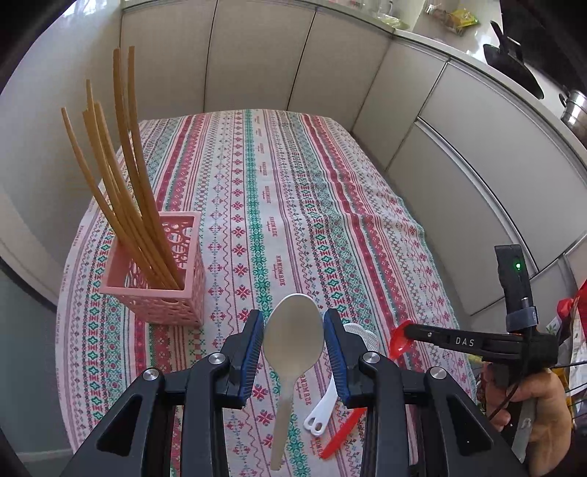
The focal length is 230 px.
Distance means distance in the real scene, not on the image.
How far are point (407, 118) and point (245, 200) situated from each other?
0.85 metres

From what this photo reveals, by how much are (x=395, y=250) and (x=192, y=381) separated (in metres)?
0.36

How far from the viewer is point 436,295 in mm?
326

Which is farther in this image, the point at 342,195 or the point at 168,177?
the point at 342,195

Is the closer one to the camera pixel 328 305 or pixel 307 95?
pixel 328 305

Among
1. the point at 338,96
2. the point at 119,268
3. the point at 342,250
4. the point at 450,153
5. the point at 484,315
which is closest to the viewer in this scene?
the point at 119,268

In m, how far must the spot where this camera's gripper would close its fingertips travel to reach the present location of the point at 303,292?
0.15

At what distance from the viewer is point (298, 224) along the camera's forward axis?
1.074 ft

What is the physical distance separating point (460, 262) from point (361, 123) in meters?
0.87

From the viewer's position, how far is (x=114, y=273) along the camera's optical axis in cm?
13.7

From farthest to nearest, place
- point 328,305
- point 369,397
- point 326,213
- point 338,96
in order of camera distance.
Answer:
1. point 338,96
2. point 326,213
3. point 328,305
4. point 369,397

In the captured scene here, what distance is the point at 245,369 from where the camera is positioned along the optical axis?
73 mm

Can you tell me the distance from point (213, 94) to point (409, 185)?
95.2cm

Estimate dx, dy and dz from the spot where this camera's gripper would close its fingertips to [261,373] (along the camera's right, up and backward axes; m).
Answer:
(-0.035, -0.087, -0.084)

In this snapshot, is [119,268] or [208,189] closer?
[119,268]

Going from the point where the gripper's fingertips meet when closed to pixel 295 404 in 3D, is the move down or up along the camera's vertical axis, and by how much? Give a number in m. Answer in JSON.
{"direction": "down", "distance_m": 0.121}

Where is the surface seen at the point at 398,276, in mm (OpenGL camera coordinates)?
(162, -29, -328)

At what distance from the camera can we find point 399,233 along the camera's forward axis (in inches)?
14.88

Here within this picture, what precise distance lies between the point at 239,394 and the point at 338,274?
0.828 ft

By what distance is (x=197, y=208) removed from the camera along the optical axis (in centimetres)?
30.8

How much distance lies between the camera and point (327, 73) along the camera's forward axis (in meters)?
0.80

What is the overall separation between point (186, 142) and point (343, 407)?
0.53 m

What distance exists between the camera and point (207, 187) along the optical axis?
33.6 cm

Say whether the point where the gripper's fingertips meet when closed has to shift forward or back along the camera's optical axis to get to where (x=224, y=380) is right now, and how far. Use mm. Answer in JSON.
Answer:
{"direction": "back", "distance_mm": 62}

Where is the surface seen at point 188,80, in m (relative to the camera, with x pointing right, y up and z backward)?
(-0.455, 0.759, -0.667)

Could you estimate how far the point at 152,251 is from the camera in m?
0.17

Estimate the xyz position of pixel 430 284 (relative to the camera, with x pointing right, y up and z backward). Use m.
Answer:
(0.231, -0.046, -0.335)
